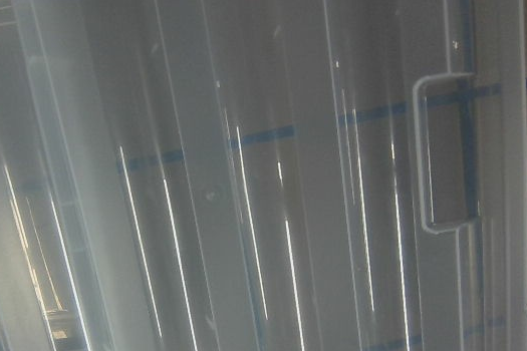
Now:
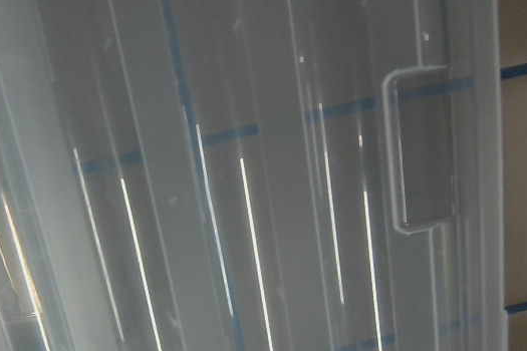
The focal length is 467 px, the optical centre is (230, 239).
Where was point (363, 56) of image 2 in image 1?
[396, 63]
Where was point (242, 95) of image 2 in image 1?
[280, 98]
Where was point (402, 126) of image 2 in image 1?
[431, 130]
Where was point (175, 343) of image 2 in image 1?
[208, 337]
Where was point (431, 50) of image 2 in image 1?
[459, 58]
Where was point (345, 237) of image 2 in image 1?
[375, 236]
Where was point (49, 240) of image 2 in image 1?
[92, 234]
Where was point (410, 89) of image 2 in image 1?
[438, 95]
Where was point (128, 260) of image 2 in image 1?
[167, 255]
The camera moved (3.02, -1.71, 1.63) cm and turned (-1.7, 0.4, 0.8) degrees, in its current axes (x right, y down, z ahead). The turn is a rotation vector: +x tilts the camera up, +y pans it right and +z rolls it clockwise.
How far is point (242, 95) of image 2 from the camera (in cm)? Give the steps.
Match in image 1: (280, 98)
Lens distortion: small
Without the rotation = (280, 98) rotated by (1.7, -0.4, -0.8) degrees = (275, 82)
Parallax in x = 275 - 242 = 33 px
Pixels from centre = 275 - 230 = 45 px
Depth = (focal length * move right - pixels from centre * move ahead) / parallax = (467 * 3.02 - 45 * 1.63) / 33 = (1410.34 - 73.35) / 33 = 1336.99 / 33 = 40.5 cm
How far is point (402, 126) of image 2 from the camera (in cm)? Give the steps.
Match in image 1: (431, 130)
Lens distortion: small
Without the rotation = (431, 130) rotated by (1.7, -0.4, -0.8) degrees = (427, 113)
Parallax in x = 427 - 402 = 25 px
Pixels from centre = 427 - 230 = 197 px
Depth = (focal length * move right - pixels from centre * move ahead) / parallax = (467 * 3.02 - 197 * 1.63) / 25 = (1410.34 - 321.11) / 25 = 1089.23 / 25 = 43.6 cm
